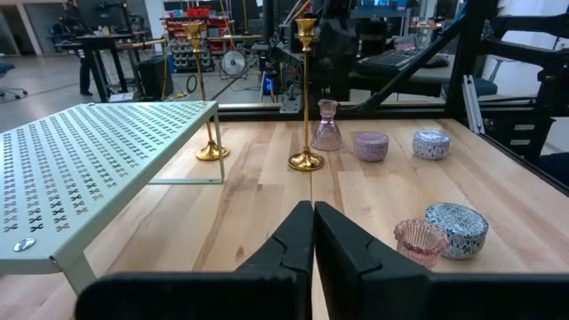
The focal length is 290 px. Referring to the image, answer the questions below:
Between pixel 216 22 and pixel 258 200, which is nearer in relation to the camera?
pixel 258 200

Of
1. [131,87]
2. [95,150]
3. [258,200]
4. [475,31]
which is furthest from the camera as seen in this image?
[131,87]

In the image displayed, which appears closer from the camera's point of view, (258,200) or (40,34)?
(258,200)

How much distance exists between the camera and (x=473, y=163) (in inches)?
19.76

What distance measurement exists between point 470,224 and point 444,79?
25.81 inches

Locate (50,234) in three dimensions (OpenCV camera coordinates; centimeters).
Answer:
(-14.2, 4.3, 17.1)

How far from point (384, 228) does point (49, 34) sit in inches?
212.34

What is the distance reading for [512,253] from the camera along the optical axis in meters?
0.313

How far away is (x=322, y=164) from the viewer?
0.499 m

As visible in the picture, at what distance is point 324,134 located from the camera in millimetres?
553

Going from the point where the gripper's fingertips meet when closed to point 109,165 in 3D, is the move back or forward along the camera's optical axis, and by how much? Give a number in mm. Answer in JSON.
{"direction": "forward", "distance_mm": 138}

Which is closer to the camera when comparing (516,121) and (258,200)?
(258,200)

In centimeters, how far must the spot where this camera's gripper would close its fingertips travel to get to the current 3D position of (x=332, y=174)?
36.7

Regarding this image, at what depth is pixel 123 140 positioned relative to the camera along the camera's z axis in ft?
0.969

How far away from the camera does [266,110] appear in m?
0.719

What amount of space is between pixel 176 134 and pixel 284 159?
0.800 feet

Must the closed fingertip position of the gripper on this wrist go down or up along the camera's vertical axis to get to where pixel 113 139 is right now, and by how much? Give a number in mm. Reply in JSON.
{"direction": "up", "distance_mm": 44}

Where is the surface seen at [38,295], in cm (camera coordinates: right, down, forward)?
(-25.3, 13.5, 29.0)

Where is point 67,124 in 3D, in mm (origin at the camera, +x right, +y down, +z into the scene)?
(-271, -47, 351)

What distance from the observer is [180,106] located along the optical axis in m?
0.403

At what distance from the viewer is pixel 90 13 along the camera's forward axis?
3.078 metres

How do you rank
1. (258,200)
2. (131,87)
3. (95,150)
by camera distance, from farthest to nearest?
(131,87) > (258,200) > (95,150)

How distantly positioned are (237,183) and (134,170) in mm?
225

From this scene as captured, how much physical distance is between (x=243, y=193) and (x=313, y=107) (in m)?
0.355

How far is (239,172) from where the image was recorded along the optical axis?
0.485 m

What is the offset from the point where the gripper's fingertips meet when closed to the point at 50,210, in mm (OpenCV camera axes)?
(-170, 13, 83)

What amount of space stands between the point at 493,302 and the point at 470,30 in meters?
0.770
